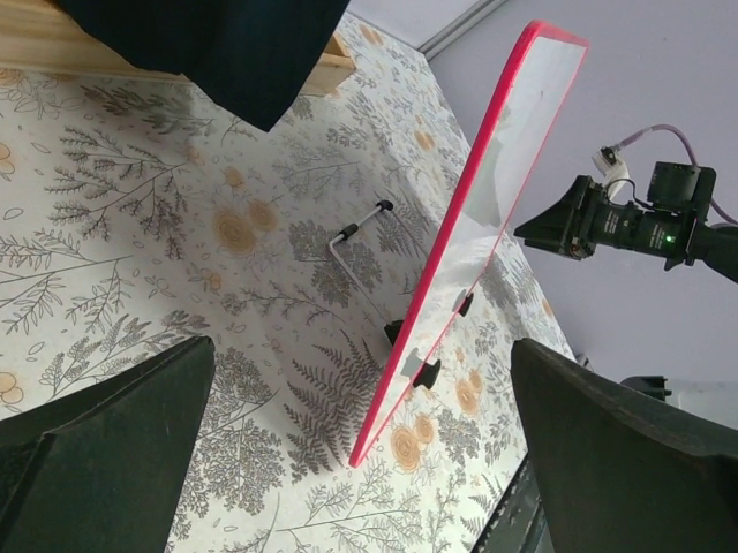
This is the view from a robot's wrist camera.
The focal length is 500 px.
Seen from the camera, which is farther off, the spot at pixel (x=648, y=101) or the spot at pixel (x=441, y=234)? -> spot at pixel (x=648, y=101)
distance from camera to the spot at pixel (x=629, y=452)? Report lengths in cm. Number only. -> 8.2
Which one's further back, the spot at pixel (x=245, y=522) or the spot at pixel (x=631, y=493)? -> spot at pixel (x=245, y=522)
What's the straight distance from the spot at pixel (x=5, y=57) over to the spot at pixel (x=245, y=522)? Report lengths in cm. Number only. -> 30.7
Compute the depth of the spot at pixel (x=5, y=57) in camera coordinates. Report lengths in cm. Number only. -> 28.8
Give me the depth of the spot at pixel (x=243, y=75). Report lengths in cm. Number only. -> 30.8
